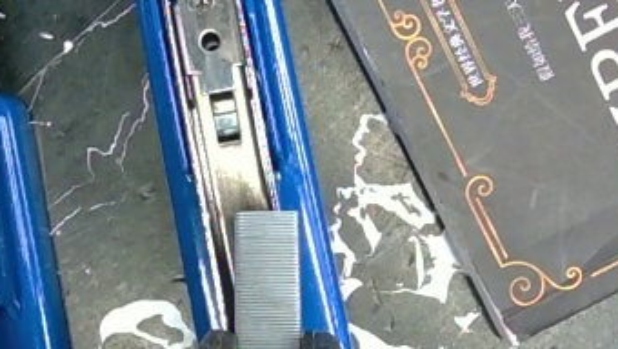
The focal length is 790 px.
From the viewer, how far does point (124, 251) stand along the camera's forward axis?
0.610ft

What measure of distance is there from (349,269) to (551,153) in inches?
2.08

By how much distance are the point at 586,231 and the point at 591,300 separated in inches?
0.63

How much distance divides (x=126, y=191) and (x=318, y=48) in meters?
0.06

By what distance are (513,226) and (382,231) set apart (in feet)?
0.10

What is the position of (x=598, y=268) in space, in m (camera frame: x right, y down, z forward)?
(0.066, 0.021, 0.177)

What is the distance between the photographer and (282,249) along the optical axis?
148 mm

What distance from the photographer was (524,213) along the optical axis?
177 millimetres

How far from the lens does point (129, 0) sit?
18.7 cm

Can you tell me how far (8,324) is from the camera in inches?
6.76

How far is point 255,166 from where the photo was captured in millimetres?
161

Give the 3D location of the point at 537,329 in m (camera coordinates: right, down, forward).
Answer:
(0.052, 0.036, 0.177)

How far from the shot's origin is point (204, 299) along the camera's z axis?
16.2cm

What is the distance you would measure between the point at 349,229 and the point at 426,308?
26mm

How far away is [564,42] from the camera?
177 mm

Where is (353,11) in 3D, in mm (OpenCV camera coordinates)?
(10, -35, 176)

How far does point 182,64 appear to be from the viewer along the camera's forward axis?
6.34 inches

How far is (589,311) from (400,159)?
58 millimetres
